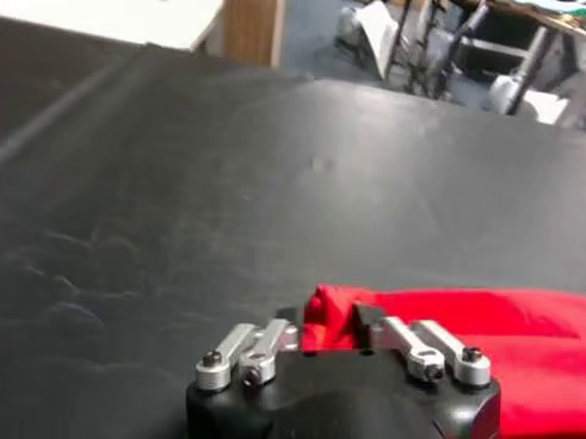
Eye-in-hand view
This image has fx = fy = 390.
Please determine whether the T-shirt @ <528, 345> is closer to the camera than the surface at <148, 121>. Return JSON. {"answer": true}
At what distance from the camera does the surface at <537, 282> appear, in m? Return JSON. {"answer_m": 0.290}
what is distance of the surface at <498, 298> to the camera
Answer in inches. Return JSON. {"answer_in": 9.2}
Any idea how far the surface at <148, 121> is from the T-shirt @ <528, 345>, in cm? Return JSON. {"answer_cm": 35.5}
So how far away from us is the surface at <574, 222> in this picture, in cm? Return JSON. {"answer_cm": 36.5}
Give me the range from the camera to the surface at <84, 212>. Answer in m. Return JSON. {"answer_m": 0.269}
